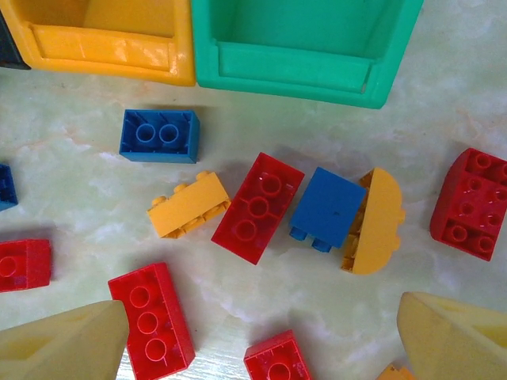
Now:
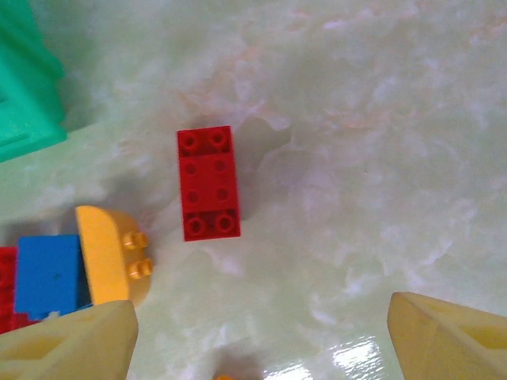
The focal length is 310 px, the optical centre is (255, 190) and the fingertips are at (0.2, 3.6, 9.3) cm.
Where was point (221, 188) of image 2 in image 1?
[495, 214]
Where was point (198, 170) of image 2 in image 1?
[481, 189]
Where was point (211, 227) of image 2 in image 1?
[467, 241]
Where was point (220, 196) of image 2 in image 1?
[490, 220]
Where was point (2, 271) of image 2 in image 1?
[278, 185]
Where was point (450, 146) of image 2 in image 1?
out of view
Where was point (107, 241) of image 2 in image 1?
[390, 208]
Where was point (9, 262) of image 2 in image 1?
[282, 179]
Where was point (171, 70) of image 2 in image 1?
[466, 93]
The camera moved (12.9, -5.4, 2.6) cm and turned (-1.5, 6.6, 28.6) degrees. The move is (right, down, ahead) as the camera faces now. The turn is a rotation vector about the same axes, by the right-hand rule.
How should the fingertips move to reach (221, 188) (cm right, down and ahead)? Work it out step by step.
Same point in image 1: (495, 214)
Lens distortion: small
Without the rotation = (495, 214) rotated by (1.5, -6.6, -28.6) degrees = (426, 104)
Shift in x = 426 - 221 = 205 px
Pixels from centre = 426 - 255 = 171 px
Depth = (focal length * move right - pixels from centre * move ahead) / shift = (310 * 12.9 - 171 * 2.6) / 205 = (3999 - 444.6) / 205 = 3554.4 / 205 = 17.3 cm
Right of the camera = (x - centre x) * depth / focal length = (221 - 255) * 17.3 / 310 = -1.9 cm
Down from the camera = (y - centre y) * depth / focal length = (188 - 190) * 17.3 / 310 = -0.1 cm
Offset = (right, down, depth) - fingertips = (-1.9, -0.1, 17.3) - (0.2, 3.6, 9.3) = (-2.1, -3.7, 8.0) cm
Between the fingers? no
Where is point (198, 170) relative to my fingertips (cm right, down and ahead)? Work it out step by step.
Same point in image 1: (481, 189)
Lens distortion: small
Without the rotation = (481, 189) rotated by (1.5, -6.6, -28.6) degrees = (405, 89)
Shift in x = 405 - 198 = 207 px
Pixels from centre = 405 - 255 = 150 px
Depth = (focal length * move right - pixels from centre * move ahead) / shift = (310 * 12.9 - 150 * 2.6) / 207 = (3999 - 390) / 207 = 3609 / 207 = 17.4 cm
Right of the camera = (x - centre x) * depth / focal length = (198 - 255) * 17.4 / 310 = -3.2 cm
Down from the camera = (y - centre y) * depth / focal length = (170 - 190) * 17.4 / 310 = -1.1 cm
Offset = (right, down, depth) - fingertips = (-3.2, -1.1, 17.4) - (0.2, 3.6, 9.3) = (-3.4, -4.7, 8.1) cm
Between the fingers? no
